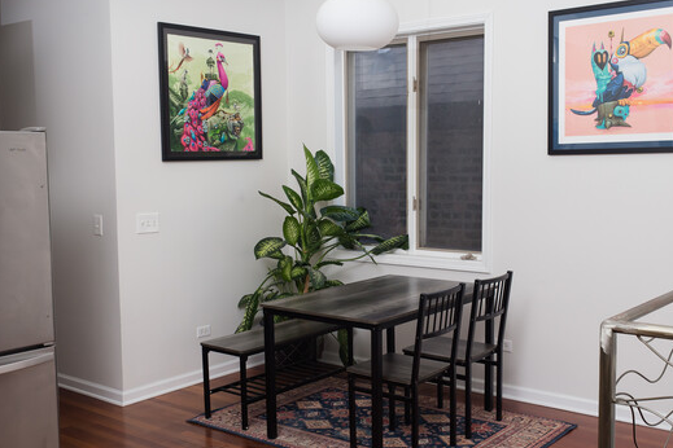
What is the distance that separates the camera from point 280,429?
4039 millimetres

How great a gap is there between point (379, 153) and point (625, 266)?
1.76 metres

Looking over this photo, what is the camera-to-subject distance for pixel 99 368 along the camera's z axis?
4.61 m

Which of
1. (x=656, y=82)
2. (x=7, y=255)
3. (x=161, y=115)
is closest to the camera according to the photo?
(x=7, y=255)

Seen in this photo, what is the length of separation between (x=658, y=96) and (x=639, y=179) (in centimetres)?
41

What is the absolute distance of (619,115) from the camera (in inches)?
159

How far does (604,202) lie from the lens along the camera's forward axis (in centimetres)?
411

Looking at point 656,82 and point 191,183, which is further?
point 191,183

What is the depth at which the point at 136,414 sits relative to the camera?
4313 millimetres

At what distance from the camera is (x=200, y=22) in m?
4.80

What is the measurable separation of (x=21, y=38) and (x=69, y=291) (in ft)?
5.13

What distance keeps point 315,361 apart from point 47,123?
2.17 meters

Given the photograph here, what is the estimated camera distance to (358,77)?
17.1ft

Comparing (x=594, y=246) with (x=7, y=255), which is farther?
(x=594, y=246)

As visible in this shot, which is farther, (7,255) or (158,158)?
(158,158)

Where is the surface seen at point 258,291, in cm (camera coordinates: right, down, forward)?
(-48, 42, 493)

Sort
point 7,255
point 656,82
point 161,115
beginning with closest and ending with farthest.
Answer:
point 7,255 < point 656,82 < point 161,115

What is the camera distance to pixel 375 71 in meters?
5.13

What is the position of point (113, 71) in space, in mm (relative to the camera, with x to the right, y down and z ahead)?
(-1218, -832, 4343)

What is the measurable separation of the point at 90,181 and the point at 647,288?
10.1 ft

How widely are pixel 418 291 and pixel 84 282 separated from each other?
6.43 ft

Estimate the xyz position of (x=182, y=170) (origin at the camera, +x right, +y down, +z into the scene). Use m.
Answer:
(-0.93, -0.32, 4.75)

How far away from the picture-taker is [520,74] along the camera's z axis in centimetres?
434
